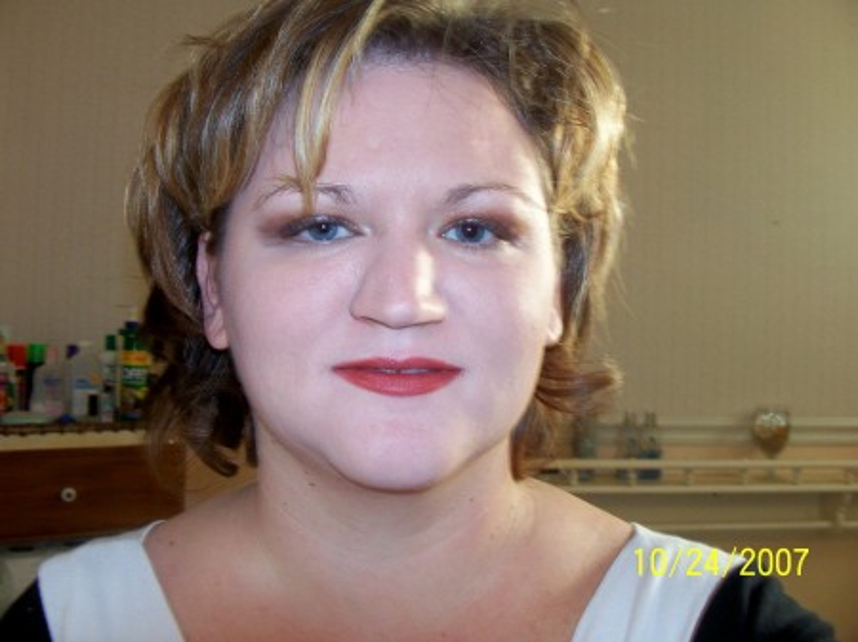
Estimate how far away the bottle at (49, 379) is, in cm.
212.0
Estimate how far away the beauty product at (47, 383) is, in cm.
212.0
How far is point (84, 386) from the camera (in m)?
2.067
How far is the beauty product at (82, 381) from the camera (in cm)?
210.0
